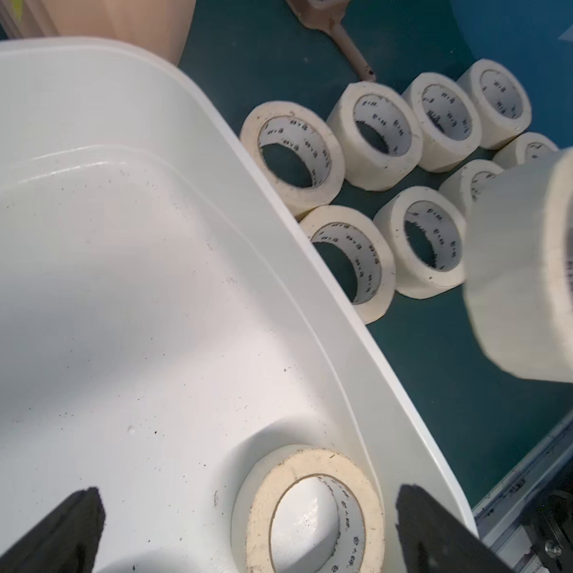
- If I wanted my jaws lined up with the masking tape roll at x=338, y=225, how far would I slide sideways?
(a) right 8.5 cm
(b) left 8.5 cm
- (a)
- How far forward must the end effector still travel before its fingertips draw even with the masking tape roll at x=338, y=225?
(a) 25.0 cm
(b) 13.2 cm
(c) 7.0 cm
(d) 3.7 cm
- (a)
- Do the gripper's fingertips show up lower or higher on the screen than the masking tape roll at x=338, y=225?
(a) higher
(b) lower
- (b)
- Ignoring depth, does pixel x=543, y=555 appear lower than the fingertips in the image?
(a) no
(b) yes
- (b)
